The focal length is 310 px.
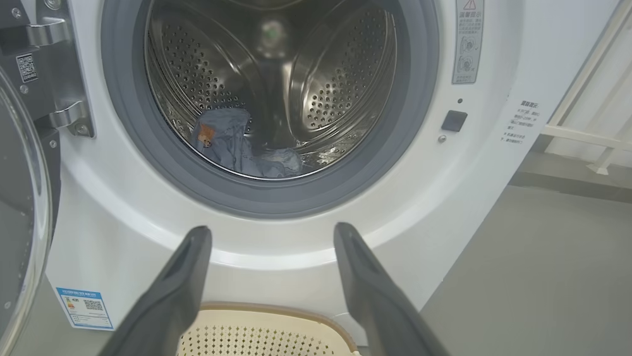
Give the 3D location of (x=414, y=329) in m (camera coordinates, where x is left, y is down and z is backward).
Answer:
(-0.020, 0.032, -0.068)

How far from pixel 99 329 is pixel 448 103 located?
618 millimetres

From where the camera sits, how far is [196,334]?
463 mm

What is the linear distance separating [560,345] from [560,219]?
0.575m

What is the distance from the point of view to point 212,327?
467 millimetres

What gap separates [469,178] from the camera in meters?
0.380

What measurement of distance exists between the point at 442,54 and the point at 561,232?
1.022 meters

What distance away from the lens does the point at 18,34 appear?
0.660 ft

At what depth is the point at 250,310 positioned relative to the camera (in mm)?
465

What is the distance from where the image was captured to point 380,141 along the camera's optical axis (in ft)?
1.218

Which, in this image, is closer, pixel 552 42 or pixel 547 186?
pixel 552 42

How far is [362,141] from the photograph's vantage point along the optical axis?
0.395m

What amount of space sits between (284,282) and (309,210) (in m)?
0.125

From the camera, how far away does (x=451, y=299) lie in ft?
2.399

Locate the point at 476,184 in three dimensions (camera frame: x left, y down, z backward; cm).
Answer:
(-18.7, 0.8, -38.8)

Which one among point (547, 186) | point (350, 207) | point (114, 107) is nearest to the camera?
point (114, 107)

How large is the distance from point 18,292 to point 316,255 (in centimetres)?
33.0

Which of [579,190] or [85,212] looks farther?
[579,190]

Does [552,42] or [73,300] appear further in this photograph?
[73,300]

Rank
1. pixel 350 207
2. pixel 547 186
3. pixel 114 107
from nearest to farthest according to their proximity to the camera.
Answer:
pixel 114 107 → pixel 350 207 → pixel 547 186

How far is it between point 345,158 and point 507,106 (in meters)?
0.182

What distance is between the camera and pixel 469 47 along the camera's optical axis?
311 mm

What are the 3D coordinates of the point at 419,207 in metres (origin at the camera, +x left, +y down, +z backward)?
(-0.128, 0.037, -0.407)
